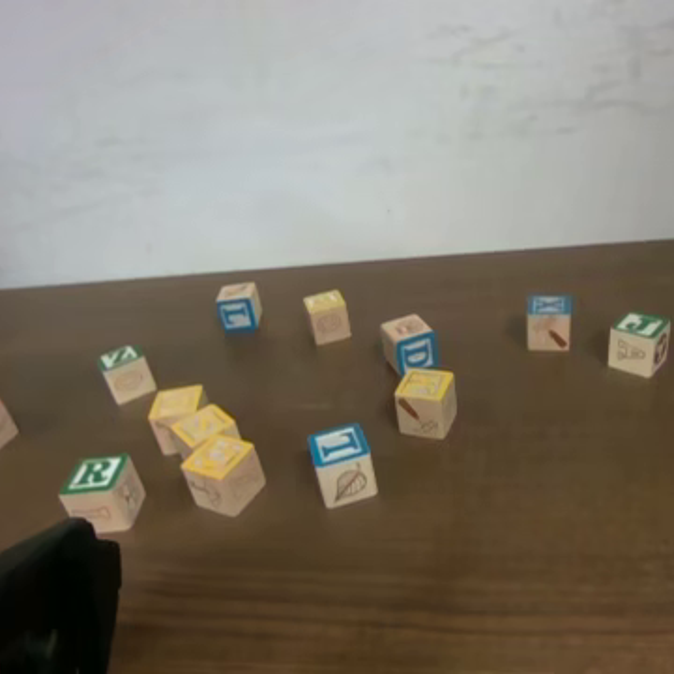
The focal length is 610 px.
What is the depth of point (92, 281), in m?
0.690
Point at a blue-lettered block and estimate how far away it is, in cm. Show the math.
Pixel: (240, 307)
Endpoints: (239, 283), (239, 330)
Size in the image = 330 - 283 = 47 px
True size ~ 4.2 cm
Distance from the camera = focal length * true size / size in the image = 610 * 4.2 / 47 = 54.5 cm
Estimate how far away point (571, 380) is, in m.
0.418
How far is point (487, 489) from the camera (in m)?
0.339
